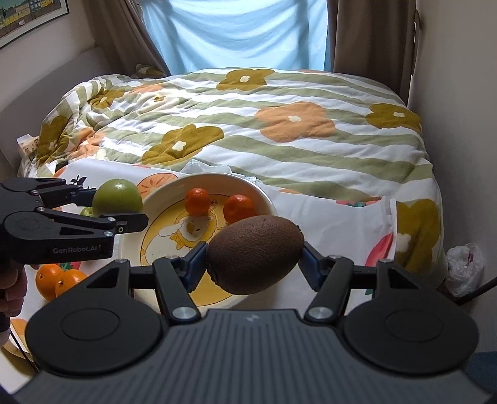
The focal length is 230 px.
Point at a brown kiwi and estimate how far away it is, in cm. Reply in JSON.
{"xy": [255, 258], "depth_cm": 11.5}
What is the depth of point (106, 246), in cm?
13.8
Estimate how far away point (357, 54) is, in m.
1.038
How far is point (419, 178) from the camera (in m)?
0.510
